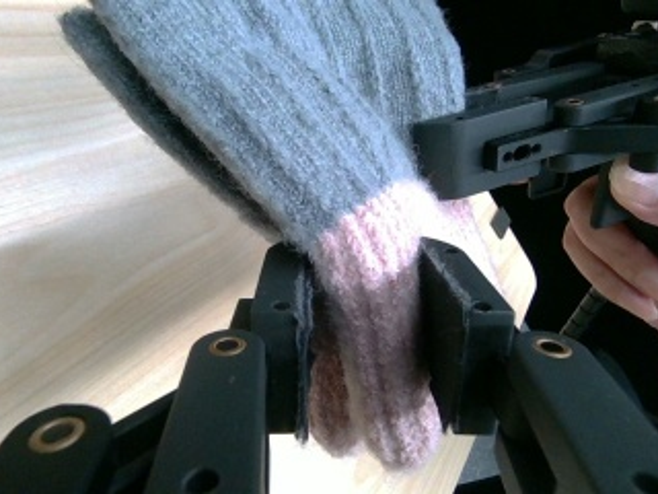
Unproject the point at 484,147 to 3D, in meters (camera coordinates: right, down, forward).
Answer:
(0.045, -0.029, 0.129)

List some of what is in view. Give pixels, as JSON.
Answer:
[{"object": "knitted glove", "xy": [299, 124]}, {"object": "ribbed pink cuff", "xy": [381, 309]}]

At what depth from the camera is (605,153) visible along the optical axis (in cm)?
13.2

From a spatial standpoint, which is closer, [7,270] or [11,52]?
[7,270]

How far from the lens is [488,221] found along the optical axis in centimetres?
47.1

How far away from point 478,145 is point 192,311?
0.506ft

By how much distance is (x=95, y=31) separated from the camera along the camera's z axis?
0.269ft

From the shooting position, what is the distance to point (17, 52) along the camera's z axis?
0.665ft

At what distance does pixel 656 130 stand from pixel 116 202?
21.1 centimetres

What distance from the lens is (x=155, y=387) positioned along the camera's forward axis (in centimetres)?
19.4

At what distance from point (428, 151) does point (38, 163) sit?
170 millimetres

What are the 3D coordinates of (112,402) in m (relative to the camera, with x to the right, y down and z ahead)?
(-0.089, 0.064, 0.181)

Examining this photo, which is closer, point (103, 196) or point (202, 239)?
point (103, 196)

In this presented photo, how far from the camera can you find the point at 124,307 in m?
0.197

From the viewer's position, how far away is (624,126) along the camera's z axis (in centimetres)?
12.7

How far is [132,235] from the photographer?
210 millimetres

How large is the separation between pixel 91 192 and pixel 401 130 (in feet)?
0.504
